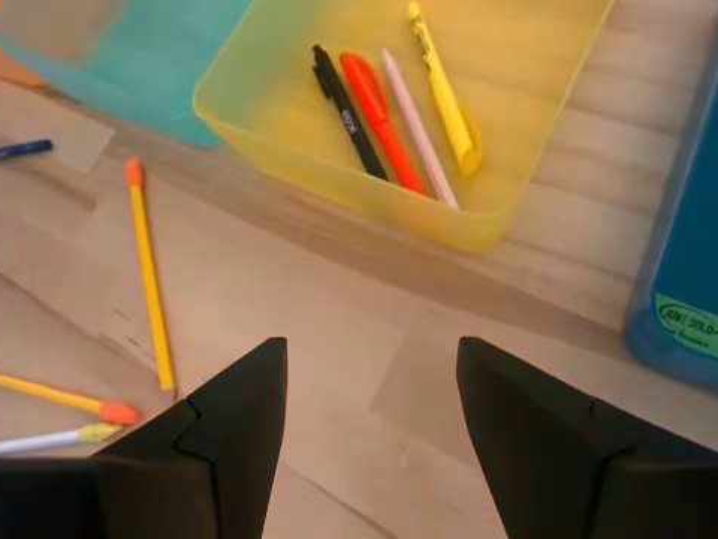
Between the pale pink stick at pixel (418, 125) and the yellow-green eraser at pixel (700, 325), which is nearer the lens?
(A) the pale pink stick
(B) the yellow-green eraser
B

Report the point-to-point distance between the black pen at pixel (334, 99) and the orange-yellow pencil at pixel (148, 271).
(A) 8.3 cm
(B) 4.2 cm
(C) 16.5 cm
C

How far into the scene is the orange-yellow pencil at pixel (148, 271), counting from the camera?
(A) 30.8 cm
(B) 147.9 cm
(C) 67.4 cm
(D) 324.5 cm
A

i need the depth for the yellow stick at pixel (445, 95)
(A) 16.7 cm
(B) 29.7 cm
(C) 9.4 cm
B

